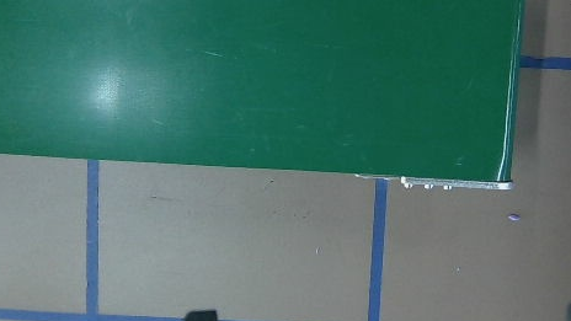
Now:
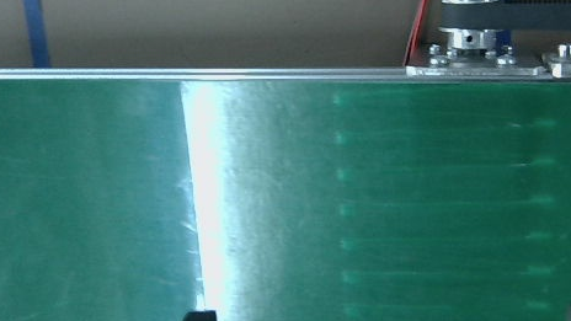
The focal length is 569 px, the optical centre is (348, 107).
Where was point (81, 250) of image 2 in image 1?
[133, 63]
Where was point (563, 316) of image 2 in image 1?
[419, 101]
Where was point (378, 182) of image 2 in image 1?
[322, 21]
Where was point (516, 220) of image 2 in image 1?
[395, 44]
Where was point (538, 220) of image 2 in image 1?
[407, 44]
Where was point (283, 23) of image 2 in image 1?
out of view
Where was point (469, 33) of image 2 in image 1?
out of view
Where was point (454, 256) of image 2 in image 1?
[362, 65]
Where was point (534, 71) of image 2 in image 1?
out of view
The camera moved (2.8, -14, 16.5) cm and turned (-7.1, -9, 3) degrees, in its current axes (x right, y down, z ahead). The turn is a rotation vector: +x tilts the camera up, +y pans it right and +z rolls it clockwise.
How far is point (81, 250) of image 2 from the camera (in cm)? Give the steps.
Same point in image 1: (133, 63)
Lens distortion: small
Without the rotation = (133, 63) rotated by (7.1, 9, -3) degrees = (224, 3)
Parallax in y = 3 − 250 = -247 px
Pixels from centre = 3 − 107 = -104 px
Depth = (focal length × move down − pixels from centre × move ahead) ÷ parallax = (569 × (-14) − (-104) × 16.5) ÷ (-247) = (-7966 − (-1716)) ÷ (-247) = -6250 ÷ (-247) = 25.3 cm
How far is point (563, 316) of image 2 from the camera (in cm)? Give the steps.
Same point in image 1: (419, 101)
Lens distortion: small
Without the rotation = (419, 101) rotated by (7.1, 9, -3) degrees = (511, 22)
Parallax in y = 22 − 316 = -294 px
Pixels from centre = 22 − 107 = -85 px
Depth = (focal length × move down − pixels from centre × move ahead) ÷ parallax = (569 × (-14) − (-85) × 16.5) ÷ (-294) = (-7966 − (-1402.5)) ÷ (-294) = -6563.5 ÷ (-294) = 22.3 cm
